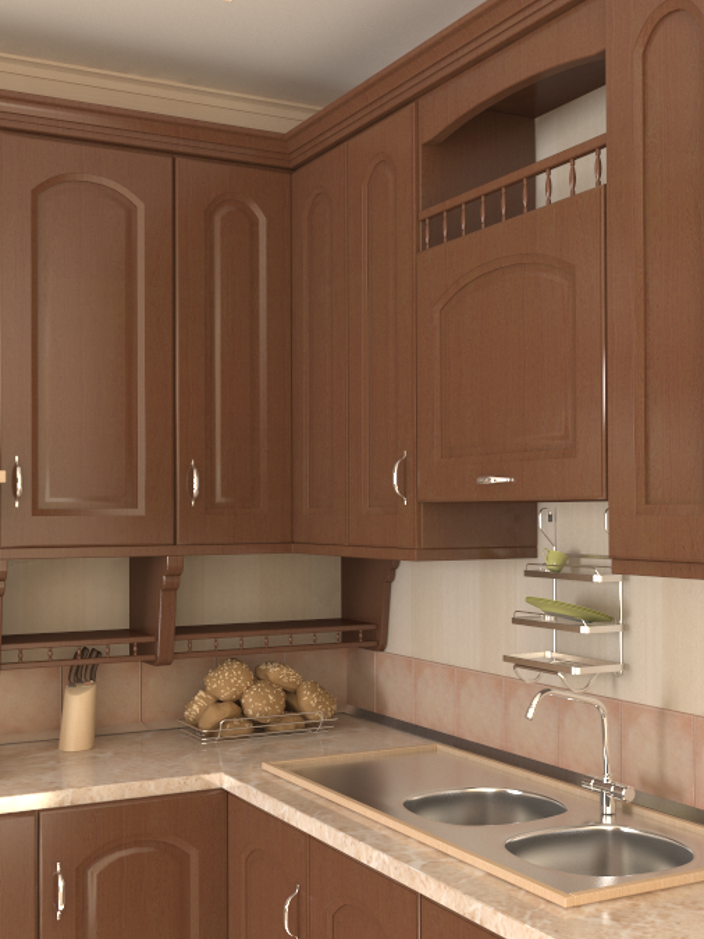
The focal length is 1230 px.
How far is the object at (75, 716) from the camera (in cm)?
294.9
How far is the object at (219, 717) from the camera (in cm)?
303.0
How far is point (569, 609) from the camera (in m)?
2.405
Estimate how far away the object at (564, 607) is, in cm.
243.1
